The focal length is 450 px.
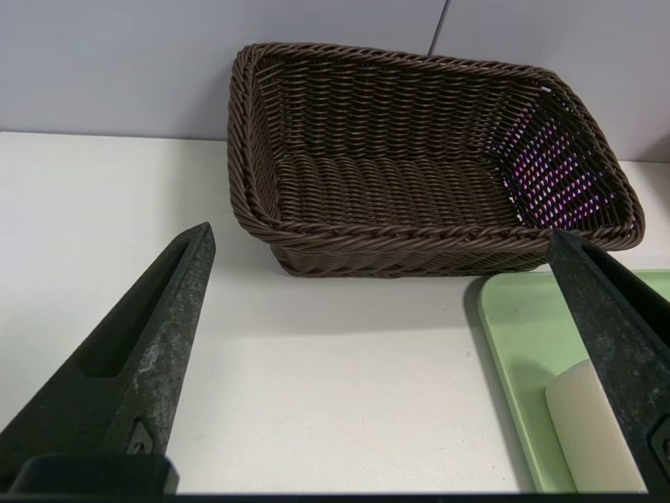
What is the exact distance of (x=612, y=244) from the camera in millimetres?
302

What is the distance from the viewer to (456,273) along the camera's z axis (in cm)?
37.8

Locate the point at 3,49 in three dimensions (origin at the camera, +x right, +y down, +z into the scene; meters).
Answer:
(-0.256, -0.157, 0.352)

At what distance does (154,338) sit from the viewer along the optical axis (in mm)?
81

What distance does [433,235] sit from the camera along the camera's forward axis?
0.28 metres

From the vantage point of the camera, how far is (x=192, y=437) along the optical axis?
0.929ft

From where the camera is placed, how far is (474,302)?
0.38 m

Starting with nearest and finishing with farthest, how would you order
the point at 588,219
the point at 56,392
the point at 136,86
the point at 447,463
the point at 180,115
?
the point at 56,392
the point at 447,463
the point at 588,219
the point at 136,86
the point at 180,115

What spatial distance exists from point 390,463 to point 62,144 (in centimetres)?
38.7

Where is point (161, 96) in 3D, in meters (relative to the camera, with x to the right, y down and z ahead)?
(-0.152, -0.137, 0.399)

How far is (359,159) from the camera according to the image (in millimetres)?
440

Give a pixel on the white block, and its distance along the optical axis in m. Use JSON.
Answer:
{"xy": [586, 426], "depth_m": 0.284}

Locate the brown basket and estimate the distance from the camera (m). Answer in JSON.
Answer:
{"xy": [414, 160], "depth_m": 0.452}

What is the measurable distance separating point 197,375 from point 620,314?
0.901 feet

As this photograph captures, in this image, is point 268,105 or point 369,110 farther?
point 369,110

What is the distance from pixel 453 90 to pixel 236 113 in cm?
20.5

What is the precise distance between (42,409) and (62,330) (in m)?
0.28

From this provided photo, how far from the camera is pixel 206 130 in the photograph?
434 millimetres

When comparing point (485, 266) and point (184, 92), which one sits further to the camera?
point (184, 92)
